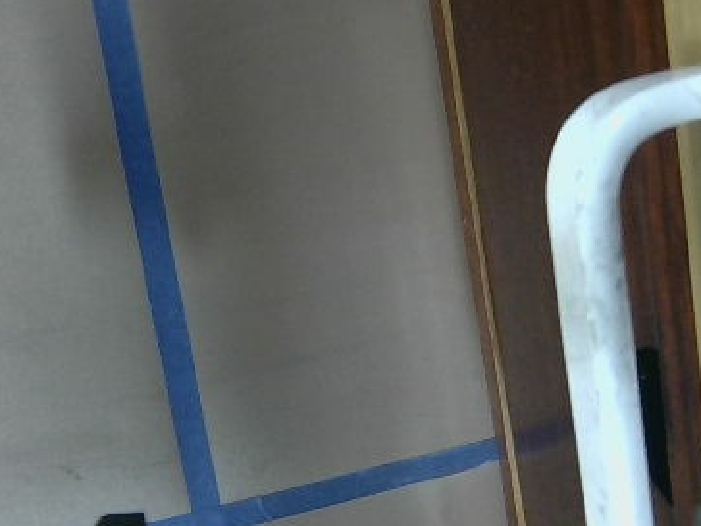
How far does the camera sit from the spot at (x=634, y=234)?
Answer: The z-distance from the camera to the spot at (x=634, y=234) is 18.5 cm.
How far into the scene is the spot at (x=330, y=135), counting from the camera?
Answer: The camera is separated from the spot at (x=330, y=135) by 28.9 cm.
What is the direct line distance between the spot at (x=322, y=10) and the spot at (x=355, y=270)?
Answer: The distance of the spot at (x=322, y=10) from the spot at (x=355, y=270) is about 8.6 cm.
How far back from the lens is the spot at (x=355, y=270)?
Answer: Looking through the camera, the spot at (x=355, y=270) is about 30.1 cm away.
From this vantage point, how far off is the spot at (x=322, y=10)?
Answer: The camera is separated from the spot at (x=322, y=10) by 28.0 cm.
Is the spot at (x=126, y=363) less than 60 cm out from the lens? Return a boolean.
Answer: True
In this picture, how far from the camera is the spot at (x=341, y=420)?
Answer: The image puts the spot at (x=341, y=420) at a depth of 31.2 cm.
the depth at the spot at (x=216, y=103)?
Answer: The distance from the camera to the spot at (x=216, y=103) is 27.8 cm.
